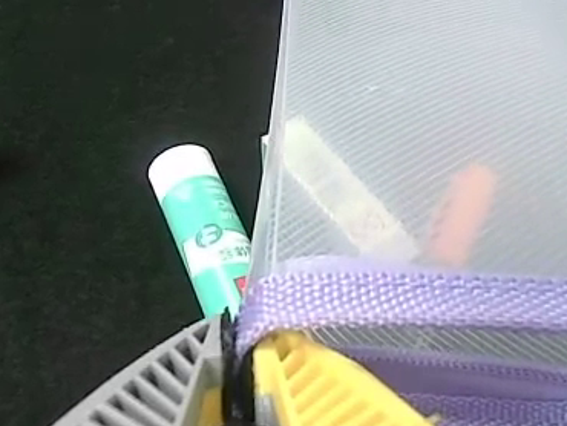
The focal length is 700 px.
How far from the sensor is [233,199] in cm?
22.4

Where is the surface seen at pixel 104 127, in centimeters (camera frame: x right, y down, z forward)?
(-6.1, -2.9, 24.1)

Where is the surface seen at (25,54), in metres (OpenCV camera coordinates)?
(-0.094, -0.058, 0.259)

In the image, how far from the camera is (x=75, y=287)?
208mm

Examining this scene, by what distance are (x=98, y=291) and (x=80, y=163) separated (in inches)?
1.92

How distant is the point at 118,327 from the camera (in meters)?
0.20

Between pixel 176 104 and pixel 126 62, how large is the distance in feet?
0.09

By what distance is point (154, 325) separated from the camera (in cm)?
20.1

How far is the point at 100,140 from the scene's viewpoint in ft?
0.78

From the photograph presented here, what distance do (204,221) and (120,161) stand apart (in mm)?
55

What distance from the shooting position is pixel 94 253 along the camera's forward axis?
21.4cm

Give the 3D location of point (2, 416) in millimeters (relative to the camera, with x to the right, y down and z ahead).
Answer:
(-74, 53, 187)

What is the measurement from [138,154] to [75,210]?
0.093 ft

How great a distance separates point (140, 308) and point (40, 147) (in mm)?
71

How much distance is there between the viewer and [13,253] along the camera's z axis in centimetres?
21.3

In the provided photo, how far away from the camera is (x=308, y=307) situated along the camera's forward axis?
12.1 centimetres

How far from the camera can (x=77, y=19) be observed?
0.27 metres

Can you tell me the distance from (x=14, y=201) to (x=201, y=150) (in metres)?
0.06
